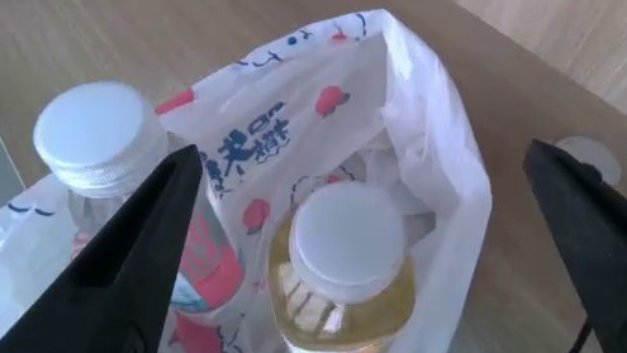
Quick one: depth of the white shopping bag at (432, 117), in millimeters? Tell me briefly.
The white shopping bag at (432, 117) sits 293 millimeters from the camera.

Quick one: depth of the surface at (165, 49), in millimeters? Tell me briefly.
The surface at (165, 49) sits 461 millimeters from the camera.

Quick one: depth of the surface at (66, 43), in millimeters? Tell me briefly.
The surface at (66, 43) sits 467 millimeters from the camera.

Quick one: depth of the surface at (212, 28), in millimeters? Tell me briefly.
The surface at (212, 28) sits 480 millimeters from the camera.

Quick one: depth of the surface at (326, 74), in millimeters? Tell me briefly.
The surface at (326, 74) sits 295 millimeters from the camera.

